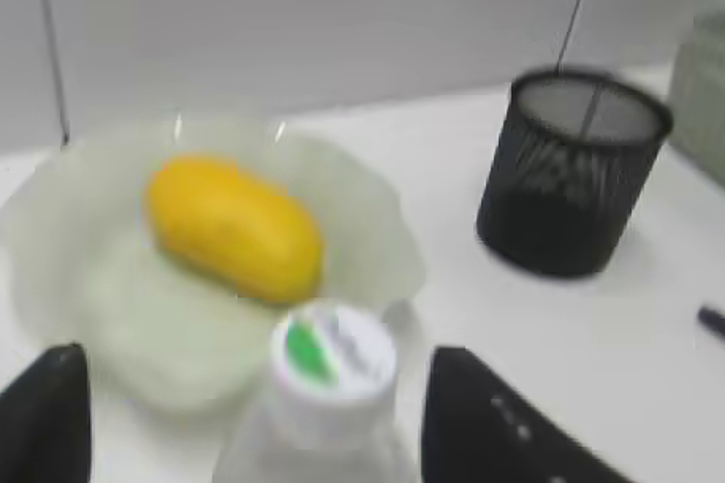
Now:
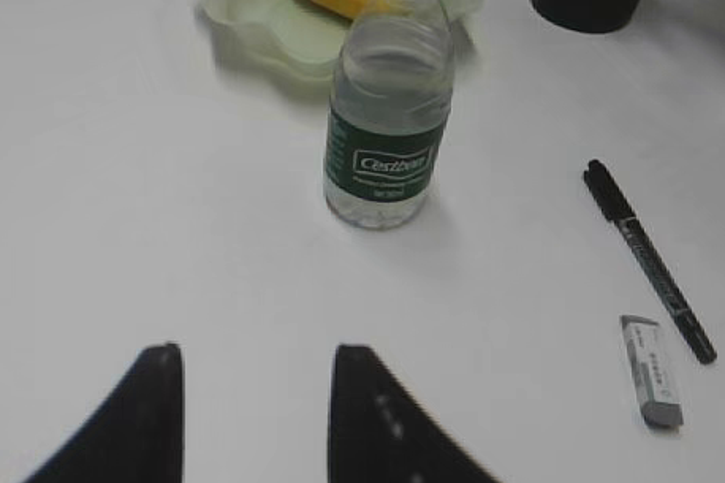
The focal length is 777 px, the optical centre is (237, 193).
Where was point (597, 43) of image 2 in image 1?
[576, 303]
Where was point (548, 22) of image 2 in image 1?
[504, 264]
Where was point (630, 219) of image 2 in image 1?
out of view
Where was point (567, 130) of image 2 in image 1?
hidden
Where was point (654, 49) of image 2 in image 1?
[651, 307]
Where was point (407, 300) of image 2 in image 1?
out of view
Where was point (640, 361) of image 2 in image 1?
out of view
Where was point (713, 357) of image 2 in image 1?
out of view
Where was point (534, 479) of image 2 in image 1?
out of view
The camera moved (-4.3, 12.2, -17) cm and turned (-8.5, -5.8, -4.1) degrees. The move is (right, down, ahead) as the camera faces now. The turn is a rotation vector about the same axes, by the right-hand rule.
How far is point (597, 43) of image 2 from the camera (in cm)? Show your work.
Match in image 1: (576, 303)
Lens distortion: small
With the camera's turn undone = (576, 303) rotated by (8.5, 5.8, 4.1) degrees = (664, 217)
Shift in y = 217 − 43 = 174 px
Pixels from centre = 217 − 193 = 24 px
Depth = (focal length × move down − pixels from centre × move ahead) ÷ shift = (777 × 12.2 − 24 × (-17)) ÷ 174 = (9479.4 − (-408)) ÷ 174 = 9887.4 ÷ 174 = 56.8 cm
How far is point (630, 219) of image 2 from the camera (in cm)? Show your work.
Match in image 1: out of view, so can't triangulate
Depth ≈ 45.4 cm
